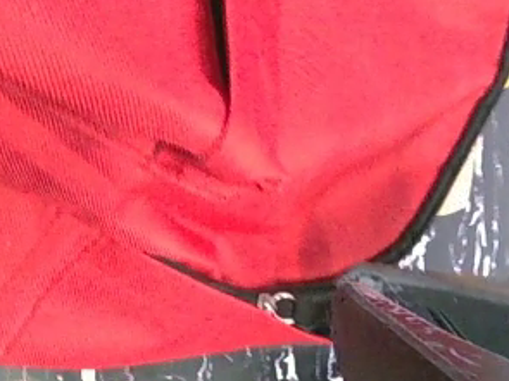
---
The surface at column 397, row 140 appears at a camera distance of 12.7 inches.
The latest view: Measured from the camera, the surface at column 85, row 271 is 8.8 inches away.
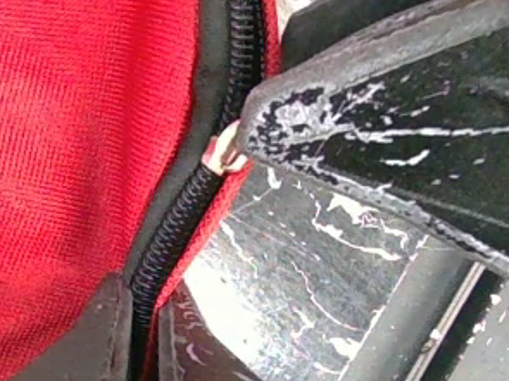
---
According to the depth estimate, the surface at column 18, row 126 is 5.7 inches from the camera.
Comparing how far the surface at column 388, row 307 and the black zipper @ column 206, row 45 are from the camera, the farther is the surface at column 388, row 307.
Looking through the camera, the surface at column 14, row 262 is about 5.7 inches away.
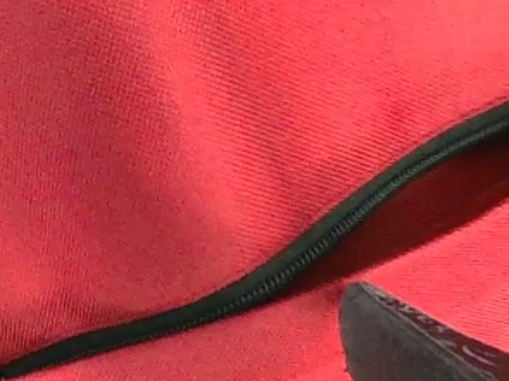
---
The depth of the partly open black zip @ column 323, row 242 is 6.6 inches.
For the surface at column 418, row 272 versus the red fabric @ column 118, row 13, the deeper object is the surface at column 418, row 272.
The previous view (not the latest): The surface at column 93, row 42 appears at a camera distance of 5.9 inches.
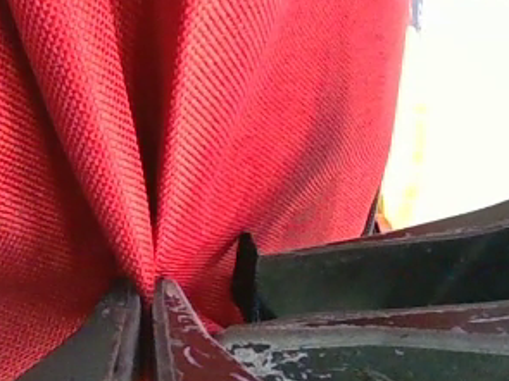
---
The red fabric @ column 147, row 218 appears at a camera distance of 5.0 inches.
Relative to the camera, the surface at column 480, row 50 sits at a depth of 33.6 inches.
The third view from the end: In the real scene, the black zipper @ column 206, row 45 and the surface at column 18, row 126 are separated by 1.9 inches, point to point.
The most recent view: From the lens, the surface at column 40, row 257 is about 4.8 inches away.
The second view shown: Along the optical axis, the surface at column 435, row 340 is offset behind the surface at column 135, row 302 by 7.2 inches.
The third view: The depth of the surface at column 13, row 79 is 6.1 inches.
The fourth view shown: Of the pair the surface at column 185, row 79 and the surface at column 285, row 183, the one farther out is the surface at column 285, row 183.
